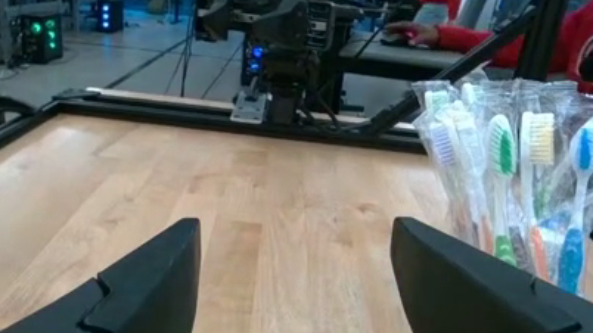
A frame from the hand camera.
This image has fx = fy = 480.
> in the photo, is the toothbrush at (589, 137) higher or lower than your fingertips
In the photo, the toothbrush at (589, 137) appears higher than the fingertips.
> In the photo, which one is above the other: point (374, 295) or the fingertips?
The fingertips appear above point (374, 295) in the photo.
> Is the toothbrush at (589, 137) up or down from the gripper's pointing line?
Move the gripper down.
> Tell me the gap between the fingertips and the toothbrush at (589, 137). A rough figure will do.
That's about 26 cm.
